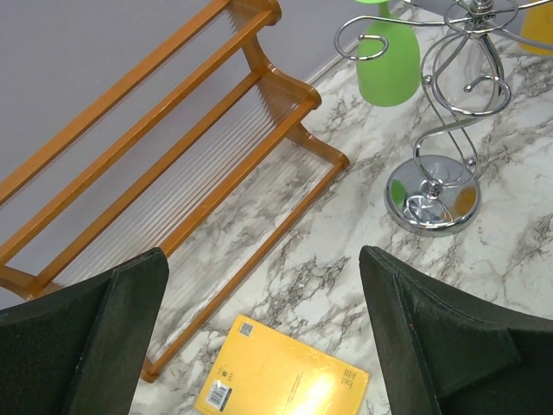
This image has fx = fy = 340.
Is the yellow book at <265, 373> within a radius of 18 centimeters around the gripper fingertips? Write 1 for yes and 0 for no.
0

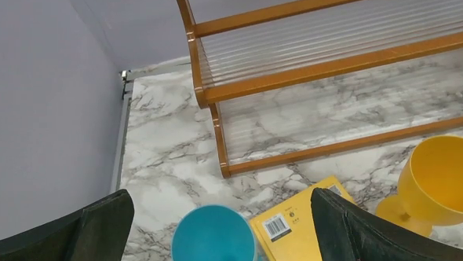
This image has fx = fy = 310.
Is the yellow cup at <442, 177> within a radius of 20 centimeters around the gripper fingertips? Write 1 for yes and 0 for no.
0

